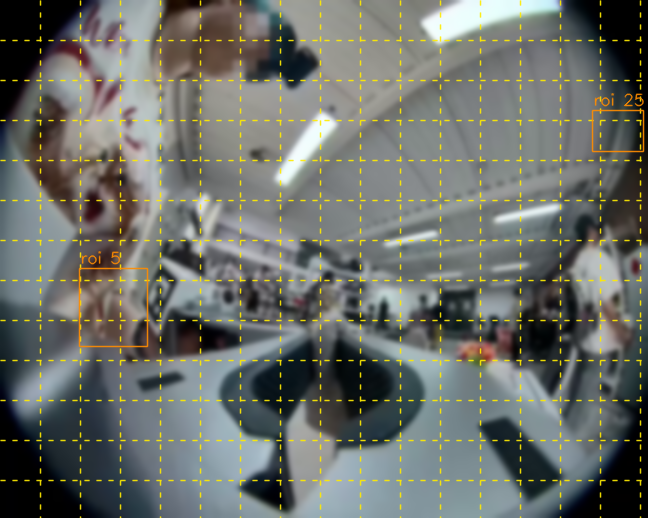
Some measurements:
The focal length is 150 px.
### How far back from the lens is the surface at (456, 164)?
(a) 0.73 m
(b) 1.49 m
b

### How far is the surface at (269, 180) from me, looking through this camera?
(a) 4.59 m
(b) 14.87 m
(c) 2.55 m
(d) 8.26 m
c

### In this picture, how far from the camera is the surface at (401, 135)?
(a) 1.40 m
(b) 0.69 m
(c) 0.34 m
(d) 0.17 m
a

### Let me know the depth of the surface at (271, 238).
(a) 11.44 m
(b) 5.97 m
b

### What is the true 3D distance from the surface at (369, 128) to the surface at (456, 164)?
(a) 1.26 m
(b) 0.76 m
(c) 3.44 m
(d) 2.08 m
a

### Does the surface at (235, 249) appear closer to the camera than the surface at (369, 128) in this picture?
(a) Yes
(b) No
b

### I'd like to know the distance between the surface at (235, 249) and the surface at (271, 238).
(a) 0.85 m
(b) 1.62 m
b

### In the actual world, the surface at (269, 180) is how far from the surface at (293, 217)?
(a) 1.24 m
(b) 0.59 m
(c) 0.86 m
a

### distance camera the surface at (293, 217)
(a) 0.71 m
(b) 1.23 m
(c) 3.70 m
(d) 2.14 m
c

